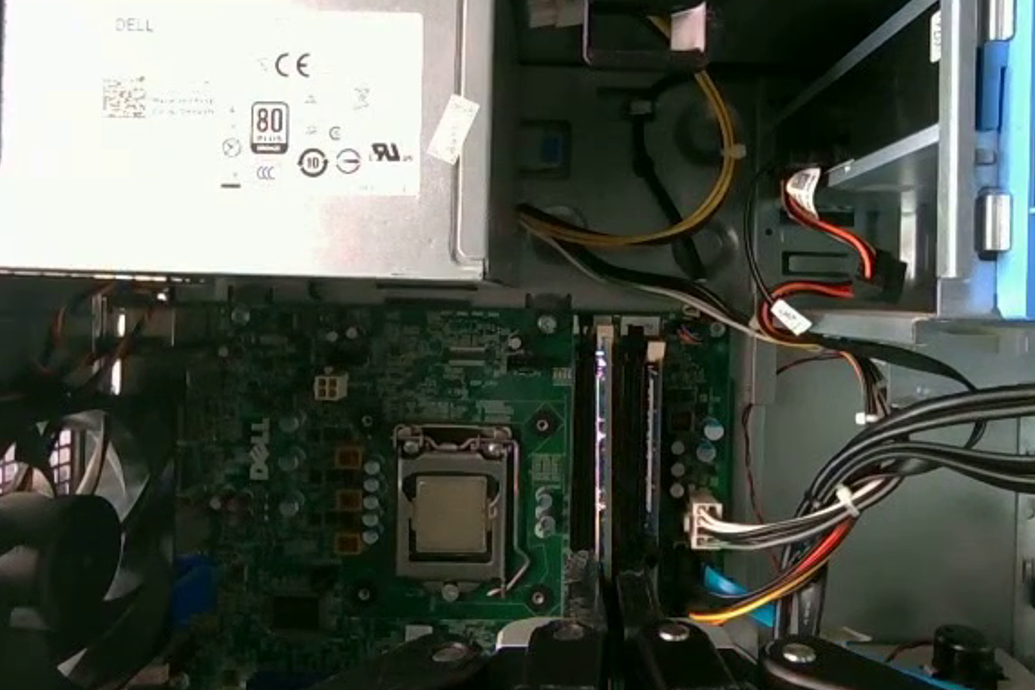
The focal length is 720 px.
required jaw opening for the CPU socket located at (x=453, y=469):
4.6 cm.
the CPU socket located at (x=453, y=469) camera depth:
30.3 cm.
the CPU socket located at (x=453, y=469) size along longest axis:
6.6 cm.
